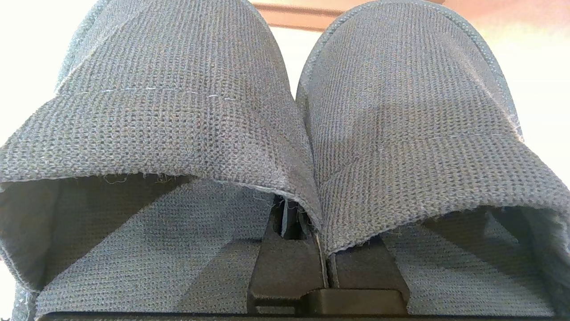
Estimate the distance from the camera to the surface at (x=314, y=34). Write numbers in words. fifty-nine centimetres
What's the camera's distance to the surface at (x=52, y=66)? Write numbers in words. sixty centimetres
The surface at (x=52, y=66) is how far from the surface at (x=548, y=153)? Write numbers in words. one hundred three centimetres
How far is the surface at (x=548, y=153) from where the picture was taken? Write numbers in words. fifty-seven centimetres
